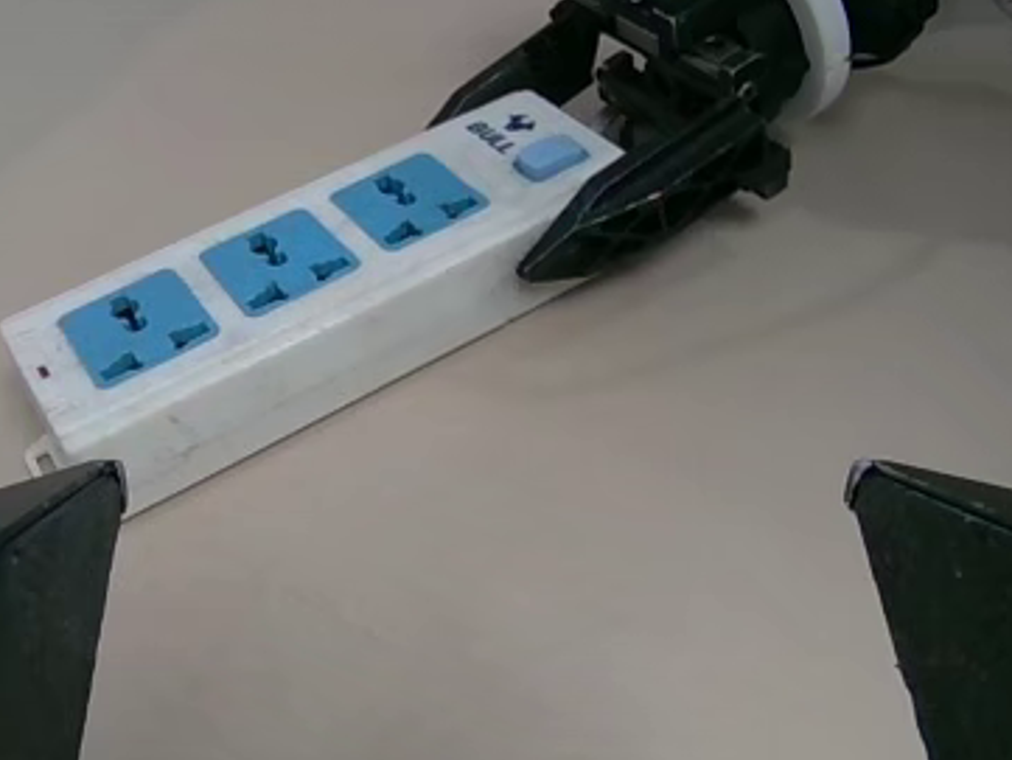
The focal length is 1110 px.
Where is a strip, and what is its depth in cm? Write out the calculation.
Location: (281, 301)
Edge pixels: (48, 426), (618, 150)
Size in the image = sqrt((618 - 48)**2 + (426 - 150)**2) = 633 px
Real size ~ 17.6 cm
Distance = focal length * real size / size in the image = 1110 * 17.6 / 633 = 30.9 cm
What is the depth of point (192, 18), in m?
0.461
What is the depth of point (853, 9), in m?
0.326
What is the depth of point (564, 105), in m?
0.373
